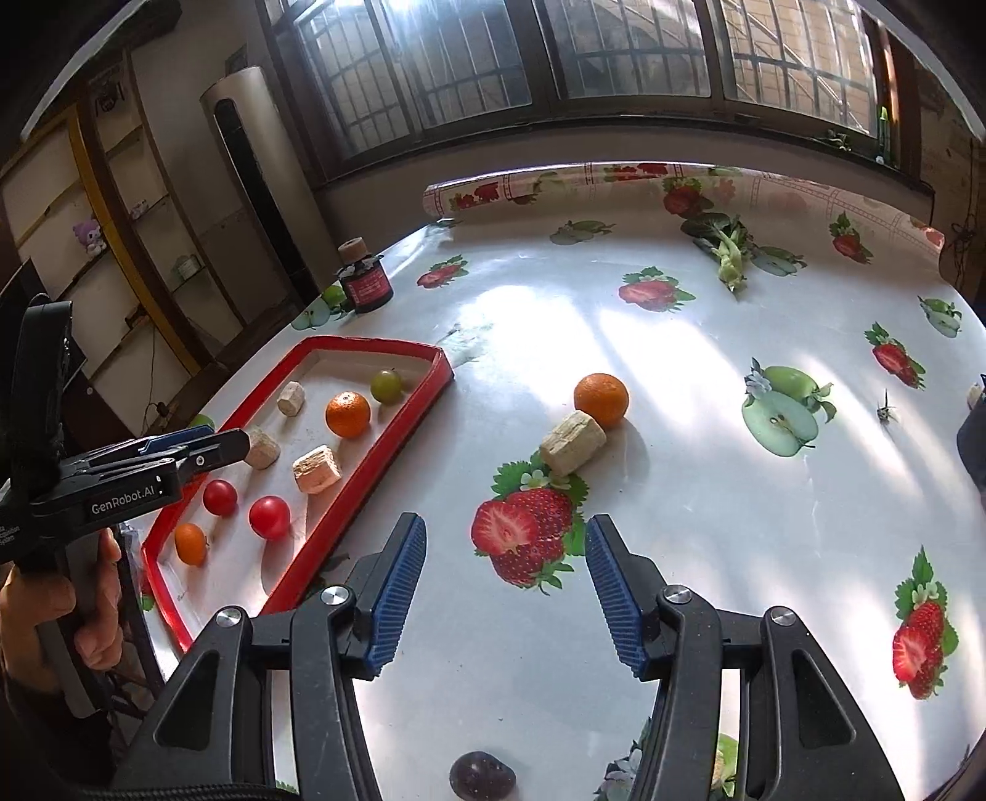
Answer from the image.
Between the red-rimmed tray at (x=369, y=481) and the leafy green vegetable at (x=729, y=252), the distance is 40.2 centimetres.
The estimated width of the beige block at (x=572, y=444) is 3.8 centimetres.
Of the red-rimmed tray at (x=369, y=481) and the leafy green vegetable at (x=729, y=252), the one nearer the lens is the red-rimmed tray.
